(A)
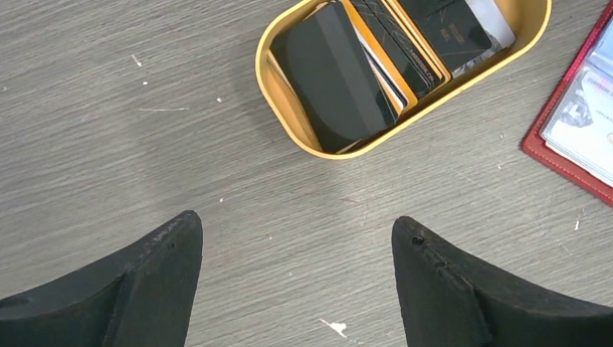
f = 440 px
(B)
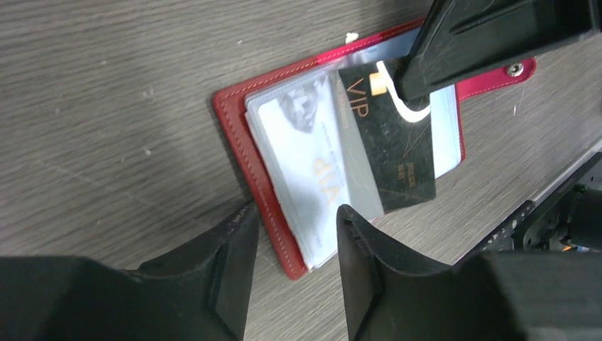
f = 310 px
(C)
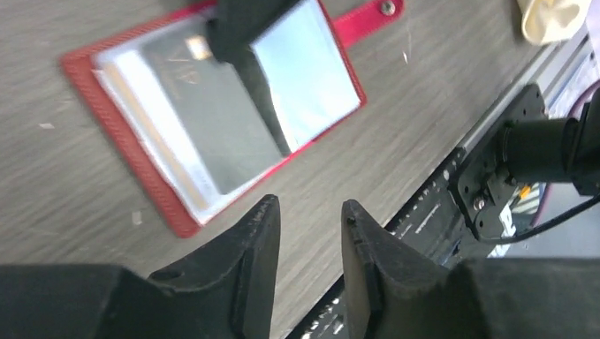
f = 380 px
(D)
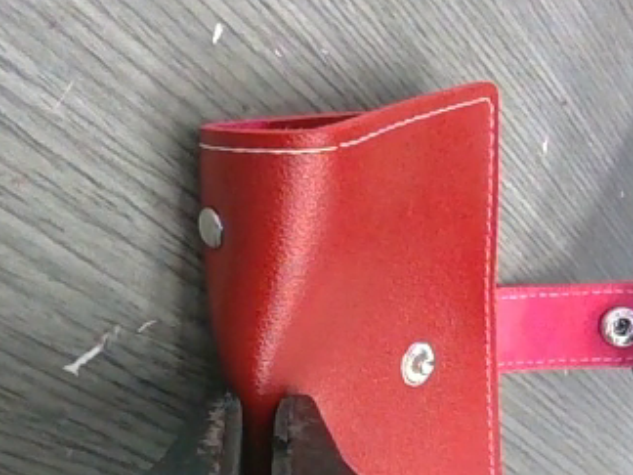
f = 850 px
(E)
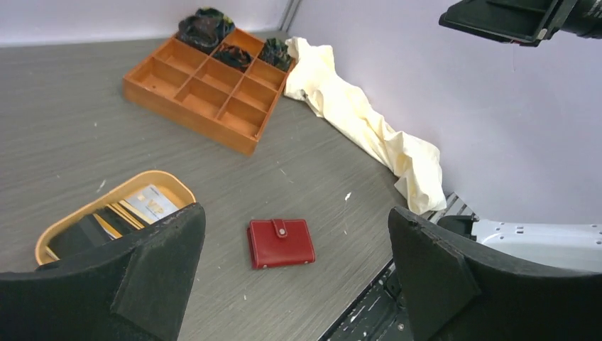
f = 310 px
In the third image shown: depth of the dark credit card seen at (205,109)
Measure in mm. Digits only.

202

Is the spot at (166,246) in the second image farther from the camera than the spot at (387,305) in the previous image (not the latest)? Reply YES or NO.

NO.

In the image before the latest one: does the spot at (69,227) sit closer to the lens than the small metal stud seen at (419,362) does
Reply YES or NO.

YES.

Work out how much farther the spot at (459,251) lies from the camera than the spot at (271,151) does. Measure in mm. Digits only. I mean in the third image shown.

113

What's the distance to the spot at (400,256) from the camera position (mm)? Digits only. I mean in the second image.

80

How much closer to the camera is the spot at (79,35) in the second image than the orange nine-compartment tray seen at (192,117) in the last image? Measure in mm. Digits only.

454

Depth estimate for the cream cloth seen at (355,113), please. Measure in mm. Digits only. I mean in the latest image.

771

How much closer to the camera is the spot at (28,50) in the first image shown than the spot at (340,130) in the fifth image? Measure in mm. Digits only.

440

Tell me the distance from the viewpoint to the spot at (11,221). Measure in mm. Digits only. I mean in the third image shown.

165

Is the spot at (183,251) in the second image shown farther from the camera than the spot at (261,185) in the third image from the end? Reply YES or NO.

NO.

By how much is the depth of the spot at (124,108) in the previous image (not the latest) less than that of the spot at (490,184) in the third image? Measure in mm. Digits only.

219

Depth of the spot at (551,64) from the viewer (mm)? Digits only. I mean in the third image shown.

465

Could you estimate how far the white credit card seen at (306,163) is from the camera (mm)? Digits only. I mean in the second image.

155

